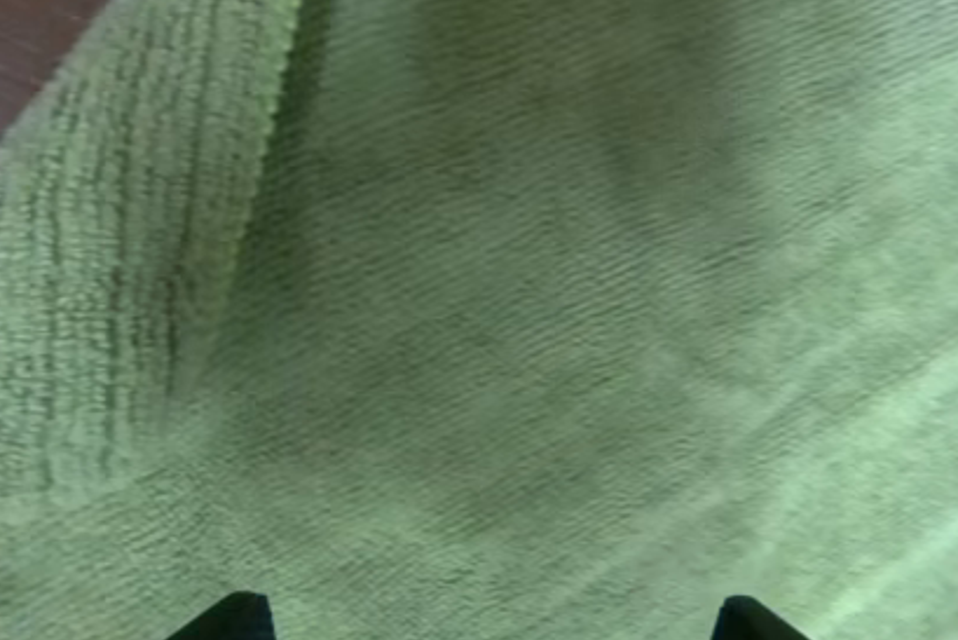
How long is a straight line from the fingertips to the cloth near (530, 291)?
Around 79 mm, I'd say.
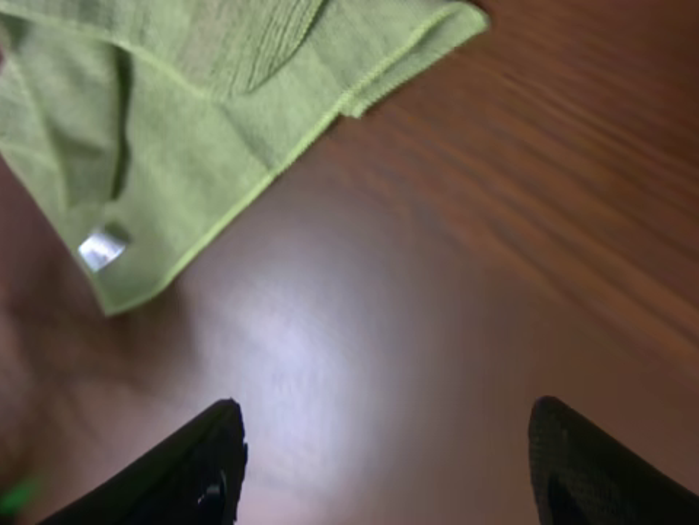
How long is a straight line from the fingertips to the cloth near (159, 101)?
Around 269 mm, I'd say.
